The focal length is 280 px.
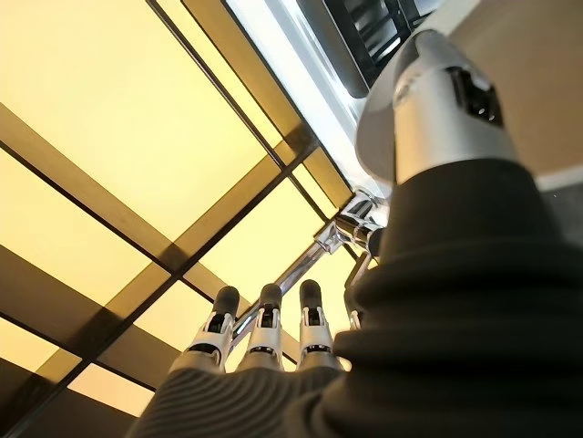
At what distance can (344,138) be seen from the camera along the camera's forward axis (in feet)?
1.25

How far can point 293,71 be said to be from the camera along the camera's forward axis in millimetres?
340

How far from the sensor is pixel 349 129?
36.2 centimetres
